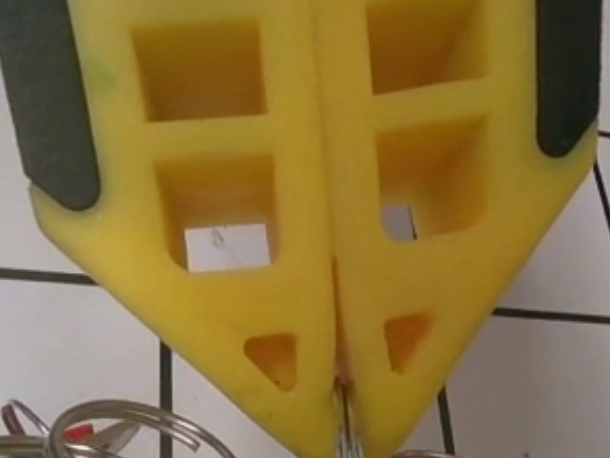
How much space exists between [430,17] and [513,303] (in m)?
0.26

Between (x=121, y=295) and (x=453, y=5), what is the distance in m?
0.04

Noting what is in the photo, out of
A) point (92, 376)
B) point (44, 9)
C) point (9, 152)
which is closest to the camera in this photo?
point (44, 9)

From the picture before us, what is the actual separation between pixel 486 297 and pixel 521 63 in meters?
0.02

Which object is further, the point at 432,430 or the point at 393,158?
the point at 432,430

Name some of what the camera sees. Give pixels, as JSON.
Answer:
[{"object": "split rings", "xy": [133, 444]}, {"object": "thin split ring", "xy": [347, 448]}]

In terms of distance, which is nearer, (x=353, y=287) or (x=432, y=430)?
(x=353, y=287)

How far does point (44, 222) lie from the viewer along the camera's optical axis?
72 millimetres

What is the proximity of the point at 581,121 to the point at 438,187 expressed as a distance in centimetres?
1.7

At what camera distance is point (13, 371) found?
0.25 metres

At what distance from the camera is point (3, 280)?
0.26 metres

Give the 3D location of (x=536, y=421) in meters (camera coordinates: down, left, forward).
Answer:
(0.072, -0.087, 0.301)

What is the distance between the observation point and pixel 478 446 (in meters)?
0.29

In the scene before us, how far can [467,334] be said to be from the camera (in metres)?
0.08

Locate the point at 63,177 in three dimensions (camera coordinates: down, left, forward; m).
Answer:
(-0.004, 0.021, 0.071)

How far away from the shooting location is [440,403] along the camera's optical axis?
0.29 meters

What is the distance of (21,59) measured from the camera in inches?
2.72

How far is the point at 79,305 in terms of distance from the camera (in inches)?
10.39
